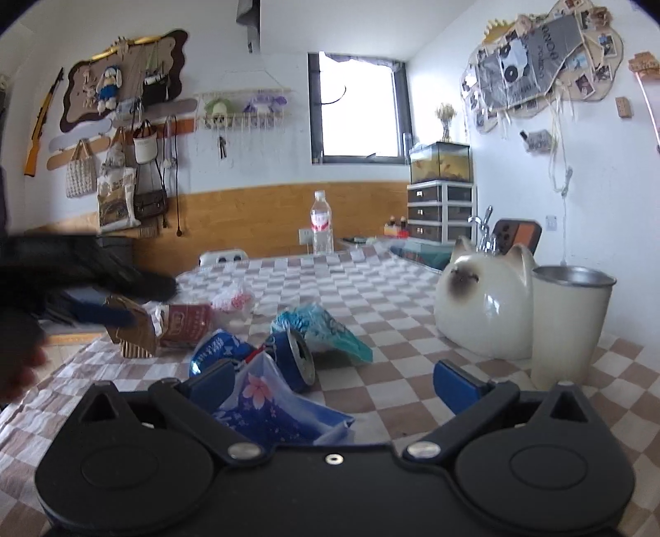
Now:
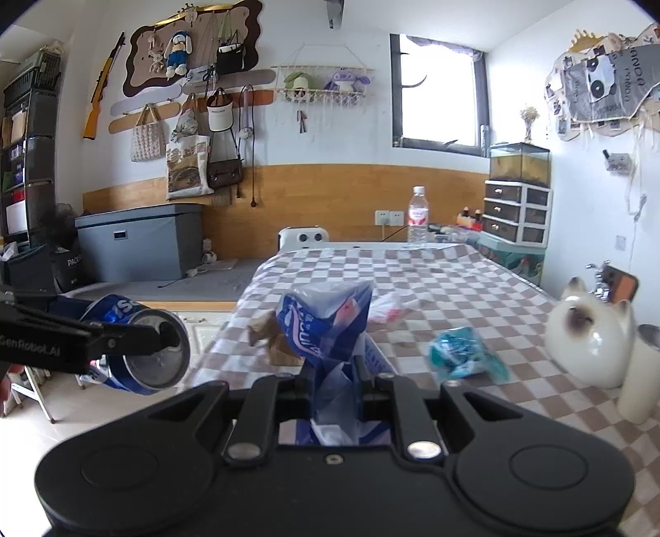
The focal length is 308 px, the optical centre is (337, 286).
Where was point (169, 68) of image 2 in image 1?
[101, 103]
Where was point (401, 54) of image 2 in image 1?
[319, 72]
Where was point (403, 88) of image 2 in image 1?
[322, 105]
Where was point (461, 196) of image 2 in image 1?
[386, 206]
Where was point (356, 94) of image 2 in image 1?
[273, 115]
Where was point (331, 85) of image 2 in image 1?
[249, 108]
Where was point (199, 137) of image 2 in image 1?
[125, 170]
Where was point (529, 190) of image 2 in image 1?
[450, 188]
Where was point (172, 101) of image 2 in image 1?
[103, 136]
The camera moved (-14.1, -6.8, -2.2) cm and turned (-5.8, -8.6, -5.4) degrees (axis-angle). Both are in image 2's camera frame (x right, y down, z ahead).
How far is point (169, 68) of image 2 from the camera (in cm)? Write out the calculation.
Same point in image 1: (101, 103)
Lens distortion: too large to triangulate
Depth by eye ≈ 131.1 cm
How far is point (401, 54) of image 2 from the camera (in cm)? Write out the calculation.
Same point in image 1: (319, 72)
Lens distortion: too large to triangulate
Depth by eye ≈ 146.7 cm
